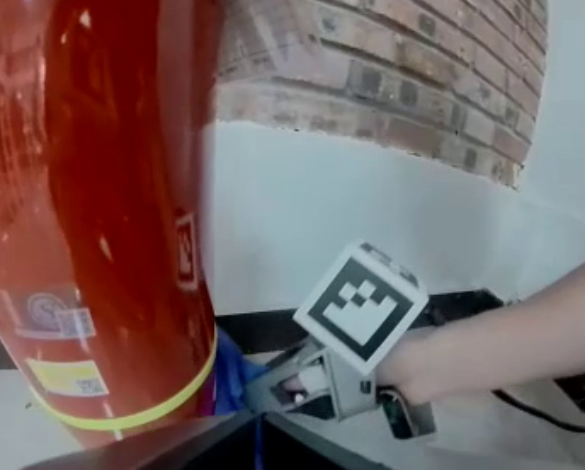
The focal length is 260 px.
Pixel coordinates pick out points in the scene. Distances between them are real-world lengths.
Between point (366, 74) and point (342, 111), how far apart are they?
67 millimetres

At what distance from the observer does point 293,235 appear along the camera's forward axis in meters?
0.367

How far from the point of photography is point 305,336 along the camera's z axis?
413mm

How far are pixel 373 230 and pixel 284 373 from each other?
0.296m

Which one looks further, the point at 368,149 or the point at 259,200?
the point at 368,149

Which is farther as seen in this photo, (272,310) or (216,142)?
(272,310)

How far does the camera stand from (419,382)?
0.159 meters

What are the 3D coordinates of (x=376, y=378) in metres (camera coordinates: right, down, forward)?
(0.064, 0.101, 0.165)

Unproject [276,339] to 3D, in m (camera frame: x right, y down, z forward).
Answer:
(-0.024, 0.170, 0.395)

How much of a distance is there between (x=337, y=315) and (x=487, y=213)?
1.862ft

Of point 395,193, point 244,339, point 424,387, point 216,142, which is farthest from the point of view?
point 395,193

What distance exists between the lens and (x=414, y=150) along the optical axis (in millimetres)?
429

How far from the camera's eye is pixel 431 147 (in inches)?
17.31

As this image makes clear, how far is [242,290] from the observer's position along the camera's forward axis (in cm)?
35.0

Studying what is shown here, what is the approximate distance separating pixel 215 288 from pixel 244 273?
46 mm

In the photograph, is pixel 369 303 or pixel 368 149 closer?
pixel 369 303

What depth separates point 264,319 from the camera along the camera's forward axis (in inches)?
14.48

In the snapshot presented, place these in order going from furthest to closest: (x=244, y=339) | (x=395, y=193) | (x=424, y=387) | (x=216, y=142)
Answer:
(x=395, y=193)
(x=244, y=339)
(x=216, y=142)
(x=424, y=387)

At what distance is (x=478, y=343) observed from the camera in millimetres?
145

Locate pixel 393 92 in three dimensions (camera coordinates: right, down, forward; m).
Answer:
(0.155, -0.218, 0.377)

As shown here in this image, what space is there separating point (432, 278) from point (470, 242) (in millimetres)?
132

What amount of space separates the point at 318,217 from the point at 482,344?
10.51 inches

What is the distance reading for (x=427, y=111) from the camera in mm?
410
